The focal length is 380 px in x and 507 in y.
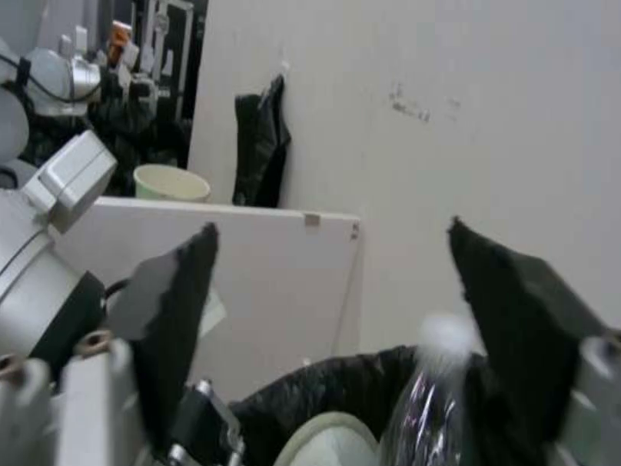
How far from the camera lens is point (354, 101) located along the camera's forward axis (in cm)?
107.2

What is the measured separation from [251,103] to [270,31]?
23.7 cm

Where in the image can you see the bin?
(321, 388)

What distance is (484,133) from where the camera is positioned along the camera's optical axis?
2.570 feet

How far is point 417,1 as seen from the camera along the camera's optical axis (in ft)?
3.017

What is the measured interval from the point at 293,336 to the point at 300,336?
2.4 centimetres

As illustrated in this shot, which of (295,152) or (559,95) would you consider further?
(295,152)

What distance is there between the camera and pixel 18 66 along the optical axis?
2.456ft

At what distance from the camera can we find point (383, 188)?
0.984 meters

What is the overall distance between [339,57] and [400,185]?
0.382 m

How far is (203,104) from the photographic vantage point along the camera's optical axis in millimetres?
1862

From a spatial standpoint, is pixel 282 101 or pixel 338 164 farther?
pixel 282 101

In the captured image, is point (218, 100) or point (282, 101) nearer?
point (282, 101)

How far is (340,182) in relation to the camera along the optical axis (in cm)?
110.8

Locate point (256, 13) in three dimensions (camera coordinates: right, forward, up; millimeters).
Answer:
(-212, 1496, 651)

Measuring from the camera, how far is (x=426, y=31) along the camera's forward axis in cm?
90.1

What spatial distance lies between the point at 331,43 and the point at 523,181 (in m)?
0.656

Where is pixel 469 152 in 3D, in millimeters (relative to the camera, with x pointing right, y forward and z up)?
(343, 808, 129)
